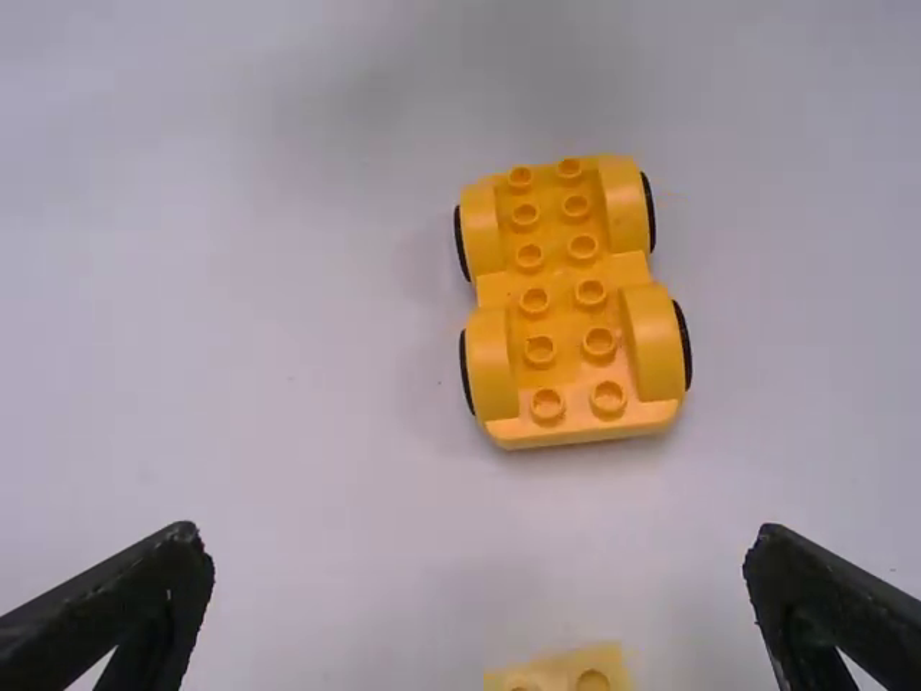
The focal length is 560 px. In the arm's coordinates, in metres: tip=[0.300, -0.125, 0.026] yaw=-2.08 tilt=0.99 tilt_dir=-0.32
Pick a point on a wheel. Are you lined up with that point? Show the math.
Wheel: at (458, 233)
Going straight down, the gripper lands at: (543, 592)
Gap right in the picture ~ -0.016 m
Gap up in the picture ~ 0.105 m
Picture right, in the arm's axes = (cos(yaw), sin(yaw)) = (cos(-2.08), sin(-2.08)) = (-0.487, -0.873)
Picture up, in the arm's axes = (-sin(yaw), cos(yaw)) = (0.873, -0.487)
Move = gap right * picture right + gap up * picture up = -0.016 * (-0.487, -0.873) + 0.105 * (0.873, -0.487) = (0.099, -0.037) m
New position = tip + move = (0.300, -0.125) + (0.099, -0.037) = (0.399, -0.162) m
Distance to move = sqrt(0.099**2 + (-0.037)**2) = 0.106 m
Lined up (within 0.02 m)? 0.106 >= 0.02, so no
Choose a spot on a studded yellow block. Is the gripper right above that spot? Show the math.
Studded yellow block: at (577, 349)
Going straight down, the gripper lands at: (543, 592)
Gap right in the picture ~ 0.017 m
Gap up in the picture ~ 0.058 m
Picture right, in the arm's axes = (cos(yaw), sin(yaw)) = (cos(-2.08), sin(-2.08)) = (-0.487, -0.873)
Picture up, in the arm's axes = (-sin(yaw), cos(yaw)) = (0.873, -0.487)
Move = gap right * picture right + gap up * picture up = 0.017 * (-0.487, -0.873) + 0.058 * (0.873, -0.487) = (0.042, -0.043) m
New position = tip + move = (0.300, -0.125) + (0.042, -0.043) = (0.342, -0.168) m
Distance to move = sqrt(0.042**2 + (-0.043)**2) = 0.060 m
Lined up (within 0.02 m)? 0.060 >= 0.02, so no
